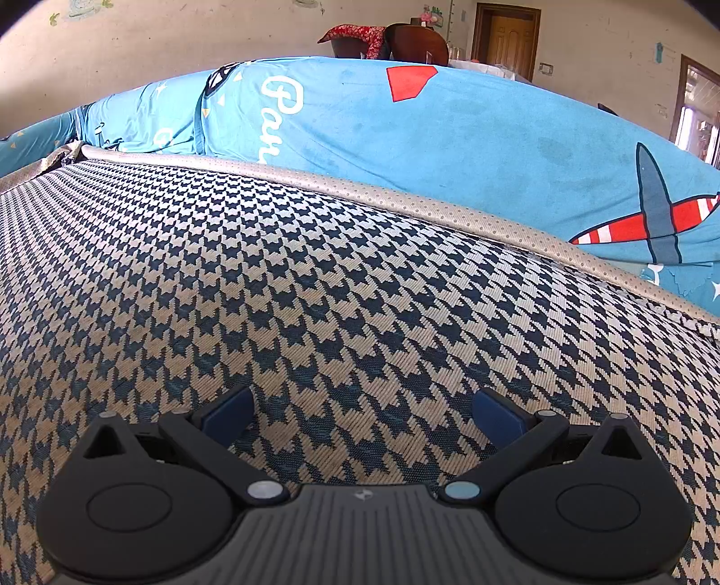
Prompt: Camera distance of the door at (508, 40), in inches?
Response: 108.8 inches

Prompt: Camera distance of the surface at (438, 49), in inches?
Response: 41.6 inches

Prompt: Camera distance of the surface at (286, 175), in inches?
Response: 14.8 inches

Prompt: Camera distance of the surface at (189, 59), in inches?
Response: 42.6 inches

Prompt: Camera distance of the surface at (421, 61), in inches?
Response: 44.4 inches

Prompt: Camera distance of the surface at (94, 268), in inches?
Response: 9.2 inches

